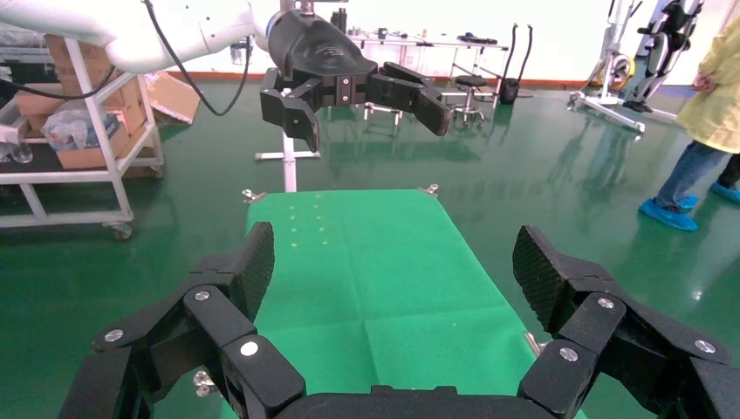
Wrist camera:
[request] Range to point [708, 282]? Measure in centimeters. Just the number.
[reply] 183
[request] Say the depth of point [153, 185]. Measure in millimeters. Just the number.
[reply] 2220
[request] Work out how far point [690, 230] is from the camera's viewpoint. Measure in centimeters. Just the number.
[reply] 218
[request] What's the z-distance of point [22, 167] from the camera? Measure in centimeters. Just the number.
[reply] 161
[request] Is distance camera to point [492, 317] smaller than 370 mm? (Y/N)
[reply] N
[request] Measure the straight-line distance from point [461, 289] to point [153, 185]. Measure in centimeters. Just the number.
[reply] 205
